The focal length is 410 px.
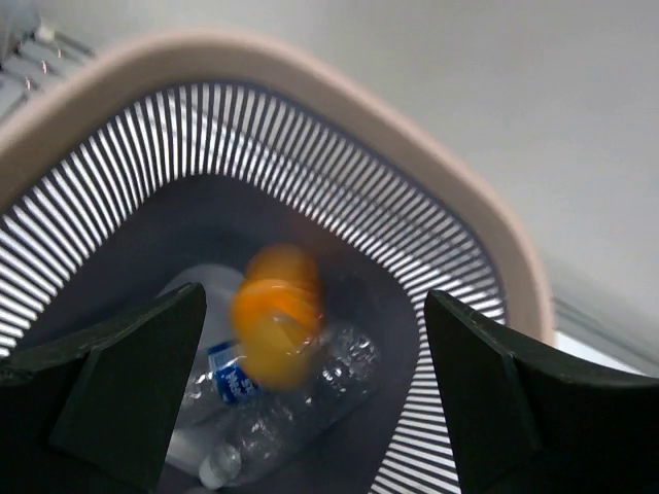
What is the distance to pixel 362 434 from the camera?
0.926 ft

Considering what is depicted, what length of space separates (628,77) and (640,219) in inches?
7.04

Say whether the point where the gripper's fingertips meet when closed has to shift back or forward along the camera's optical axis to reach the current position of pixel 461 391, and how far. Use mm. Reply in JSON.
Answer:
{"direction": "back", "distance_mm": 41}

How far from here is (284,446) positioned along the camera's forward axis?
322mm

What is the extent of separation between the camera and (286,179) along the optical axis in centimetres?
26.3

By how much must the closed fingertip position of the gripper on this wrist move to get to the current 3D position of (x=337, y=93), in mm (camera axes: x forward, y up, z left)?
(43, 92, -10)

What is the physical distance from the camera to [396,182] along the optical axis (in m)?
0.22

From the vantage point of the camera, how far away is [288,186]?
0.27 meters

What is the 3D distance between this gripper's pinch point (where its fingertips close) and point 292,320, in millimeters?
159

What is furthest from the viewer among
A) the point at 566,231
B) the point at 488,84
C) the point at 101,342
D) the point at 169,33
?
the point at 566,231

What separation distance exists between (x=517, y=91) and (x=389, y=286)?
198 millimetres

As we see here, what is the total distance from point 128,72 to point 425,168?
0.468ft

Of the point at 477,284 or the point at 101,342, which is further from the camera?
the point at 477,284

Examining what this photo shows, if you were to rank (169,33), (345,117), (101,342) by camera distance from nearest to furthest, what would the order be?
(101,342), (169,33), (345,117)

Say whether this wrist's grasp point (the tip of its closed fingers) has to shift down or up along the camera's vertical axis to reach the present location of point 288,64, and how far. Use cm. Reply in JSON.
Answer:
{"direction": "up", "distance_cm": 10.4}

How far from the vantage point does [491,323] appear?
0.348ft

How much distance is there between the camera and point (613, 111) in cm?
31.8

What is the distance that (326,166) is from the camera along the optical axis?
23.9cm

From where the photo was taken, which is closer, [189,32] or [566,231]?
[189,32]

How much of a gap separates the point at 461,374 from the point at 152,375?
8.3cm

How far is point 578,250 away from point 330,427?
14.86 inches

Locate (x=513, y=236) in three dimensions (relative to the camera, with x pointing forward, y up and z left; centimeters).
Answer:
(20.1, 0.7, -9.2)

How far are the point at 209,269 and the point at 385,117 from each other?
223mm

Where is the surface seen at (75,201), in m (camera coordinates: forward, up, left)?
(0.198, 0.025, 0.125)

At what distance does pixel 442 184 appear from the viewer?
20.8 centimetres

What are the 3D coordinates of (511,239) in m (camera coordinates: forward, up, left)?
(0.202, 0.006, -0.091)
